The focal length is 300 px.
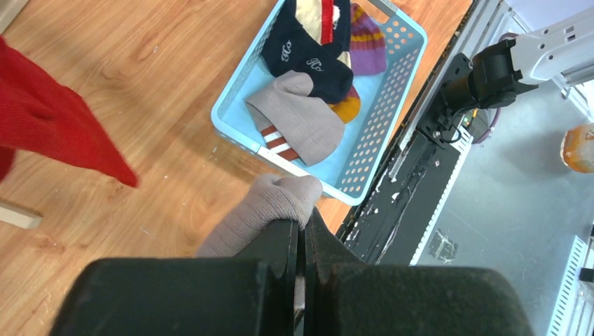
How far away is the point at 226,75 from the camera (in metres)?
0.42

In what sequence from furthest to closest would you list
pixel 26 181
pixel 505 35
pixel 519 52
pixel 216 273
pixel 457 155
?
pixel 505 35 > pixel 457 155 > pixel 519 52 > pixel 26 181 > pixel 216 273

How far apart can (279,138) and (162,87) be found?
0.17m

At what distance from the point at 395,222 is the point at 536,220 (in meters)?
0.35

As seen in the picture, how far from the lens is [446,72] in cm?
56.9

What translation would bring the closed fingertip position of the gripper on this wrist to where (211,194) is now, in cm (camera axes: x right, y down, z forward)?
(-11.9, 1.2, 24.7)

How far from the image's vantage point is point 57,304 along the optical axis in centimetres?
32.5

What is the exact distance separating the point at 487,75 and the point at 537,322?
0.48 meters

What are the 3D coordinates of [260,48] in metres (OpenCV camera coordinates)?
(-0.055, -0.164, 0.404)

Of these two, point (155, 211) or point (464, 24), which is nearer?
point (155, 211)

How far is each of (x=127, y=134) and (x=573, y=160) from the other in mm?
845

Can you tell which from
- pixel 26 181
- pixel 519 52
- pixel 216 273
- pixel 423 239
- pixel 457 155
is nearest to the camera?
pixel 216 273

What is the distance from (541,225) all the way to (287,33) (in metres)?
0.63

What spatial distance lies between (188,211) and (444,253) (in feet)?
1.38

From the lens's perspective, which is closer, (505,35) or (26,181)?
(26,181)

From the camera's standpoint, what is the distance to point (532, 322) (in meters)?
0.57

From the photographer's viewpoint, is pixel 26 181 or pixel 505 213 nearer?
pixel 26 181

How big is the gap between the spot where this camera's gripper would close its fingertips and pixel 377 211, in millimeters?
355

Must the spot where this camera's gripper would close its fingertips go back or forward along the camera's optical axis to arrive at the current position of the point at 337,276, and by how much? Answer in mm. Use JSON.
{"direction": "back", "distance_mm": 114}

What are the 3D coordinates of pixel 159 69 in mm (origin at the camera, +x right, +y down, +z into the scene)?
(-187, -133, 393)

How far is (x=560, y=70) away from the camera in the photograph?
39.2 cm

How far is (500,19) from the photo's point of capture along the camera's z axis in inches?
25.86

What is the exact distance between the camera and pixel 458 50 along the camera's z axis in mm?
598

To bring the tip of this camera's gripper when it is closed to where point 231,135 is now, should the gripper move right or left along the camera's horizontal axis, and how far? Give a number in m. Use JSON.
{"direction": "left", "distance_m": 0.077}

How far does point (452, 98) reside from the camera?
0.53 m

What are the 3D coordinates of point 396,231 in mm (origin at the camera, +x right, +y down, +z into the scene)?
(152, 97, 486)

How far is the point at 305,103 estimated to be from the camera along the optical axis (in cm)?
41.4
